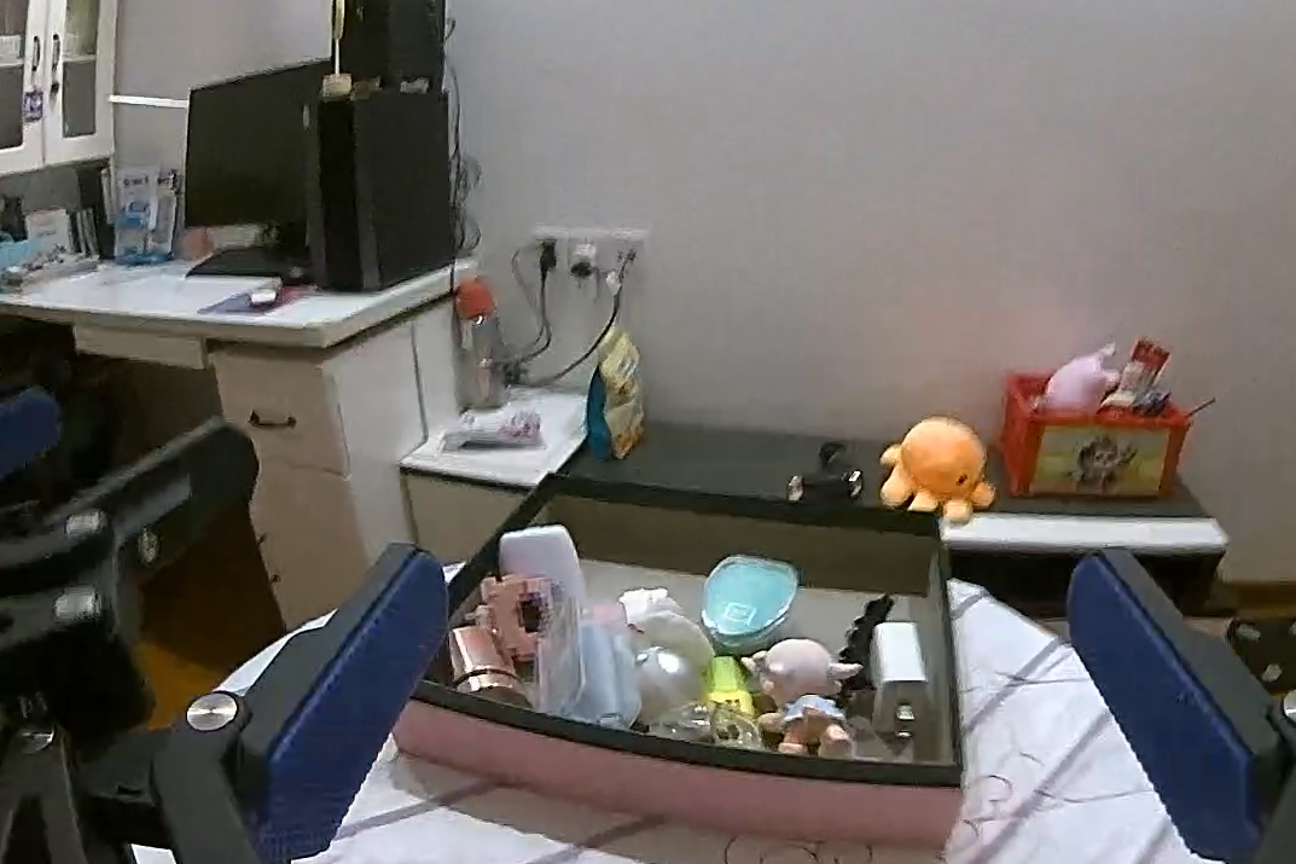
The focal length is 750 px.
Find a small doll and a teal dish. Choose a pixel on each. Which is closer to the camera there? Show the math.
Small doll: at (802, 680), depth ≈ 34.8 cm
Teal dish: at (750, 596), depth ≈ 41.6 cm
Comparison: 34.8 < 41.6
Closer to the camera: small doll
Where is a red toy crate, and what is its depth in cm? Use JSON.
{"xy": [1093, 439], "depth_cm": 119.3}
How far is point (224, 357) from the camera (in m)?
1.04
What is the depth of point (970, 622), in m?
0.44
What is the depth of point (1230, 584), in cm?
144.6
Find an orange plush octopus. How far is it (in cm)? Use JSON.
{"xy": [934, 464], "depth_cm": 116.3}
